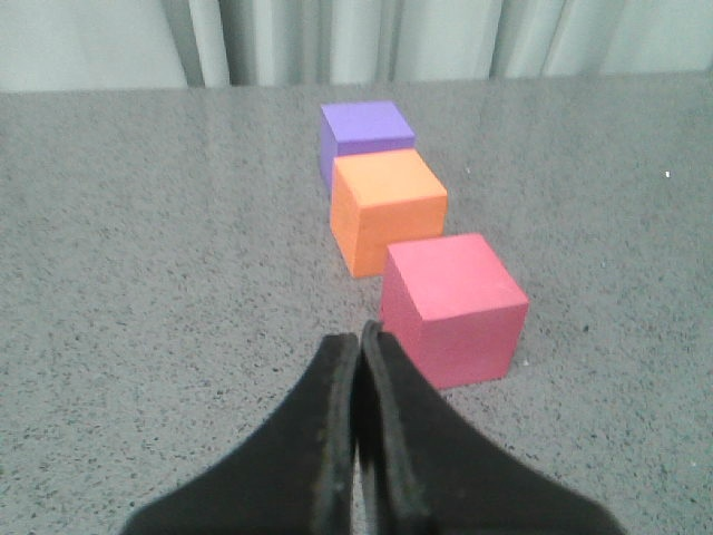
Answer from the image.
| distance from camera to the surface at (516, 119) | 57.7 cm |
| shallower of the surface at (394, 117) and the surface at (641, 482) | The surface at (641, 482) |
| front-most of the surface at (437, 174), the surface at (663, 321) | The surface at (663, 321) |
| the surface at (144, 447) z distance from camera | 26.8 cm |
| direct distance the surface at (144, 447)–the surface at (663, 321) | 31.7 cm |
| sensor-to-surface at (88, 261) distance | 37.1 cm |
